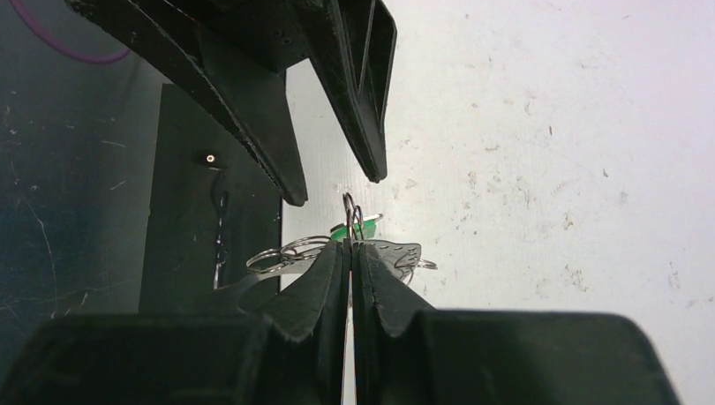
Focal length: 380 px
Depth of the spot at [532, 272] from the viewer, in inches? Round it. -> 18 inches
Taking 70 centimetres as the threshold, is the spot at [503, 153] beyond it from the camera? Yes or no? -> No
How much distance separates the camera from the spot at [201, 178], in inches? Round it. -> 16 inches
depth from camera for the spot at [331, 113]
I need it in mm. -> 450 millimetres
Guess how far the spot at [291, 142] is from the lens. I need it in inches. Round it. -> 8 inches
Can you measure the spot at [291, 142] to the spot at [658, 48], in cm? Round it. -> 66 centimetres
